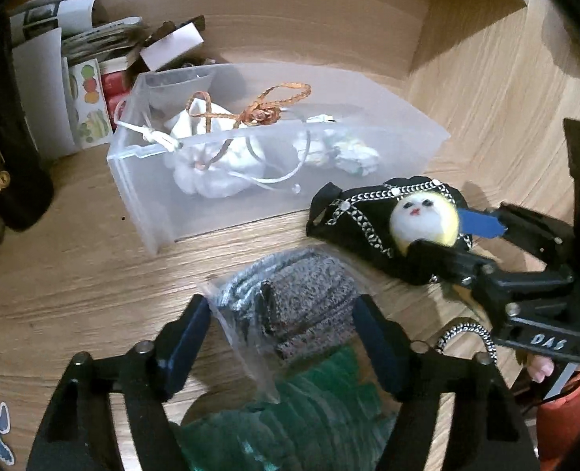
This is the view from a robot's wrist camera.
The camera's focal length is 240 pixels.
At what distance from the camera does the spot at x=352, y=372 appear, in centimeters? 10.2 centimeters
what depth is the spot at x=484, y=174 at
Report lengths in centimeters. 31.6 centimeters
Tell me the distance between the camera and the spot at x=340, y=236. Report lengths in centimeters. 15.1 centimeters
How far is the spot at x=322, y=66 from the spot at x=352, y=372, in centimeters? 43.4 centimeters
Please report the distance between the lens and the spot at x=120, y=69. Report lengths in centimeters. 15.7 centimeters
How much farther into the scene does the spot at x=459, y=165 lie than the spot at x=104, y=272, in centimeters? 18.1 centimeters
Tell me how far into the scene the spot at x=322, y=66 sits, measured from the camera. Report lengths in centimeters. 34.4 centimeters
